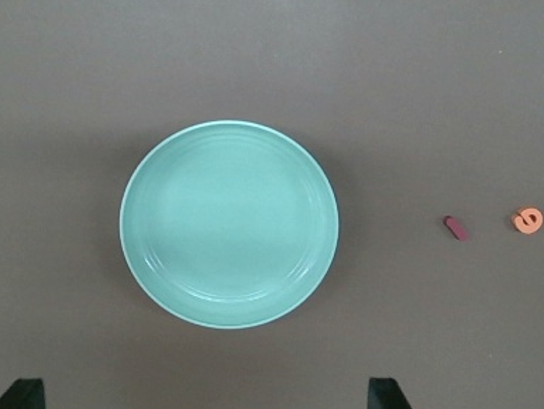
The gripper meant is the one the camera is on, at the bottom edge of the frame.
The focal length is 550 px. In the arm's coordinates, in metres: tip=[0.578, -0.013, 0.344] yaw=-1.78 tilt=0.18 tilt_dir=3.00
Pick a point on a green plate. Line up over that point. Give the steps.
Green plate: at (230, 224)
Going straight down, the gripper lands at: (225, 152)
Gap right in the picture: about 0.002 m
Gap up in the picture: about -0.069 m
Picture right, in the arm's axes = (cos(yaw), sin(yaw)) = (cos(-1.78), sin(-1.78)) = (-0.208, -0.978)
Picture up, in the arm's axes = (-sin(yaw), cos(yaw)) = (0.978, -0.208)
Move = gap right * picture right + gap up * picture up = 0.002 * (-0.208, -0.978) + (-0.069) * (0.978, -0.208) = (-0.068, 0.012) m
Target = tip + move = (0.578, -0.013) + (-0.068, 0.012) = (0.510, -0.001) m
Length of the move = sqrt((-0.068)^2 + 0.012^2) = 0.069 m
Lined up before the move (within 0.02 m)? 0.069 >= 0.02, so no
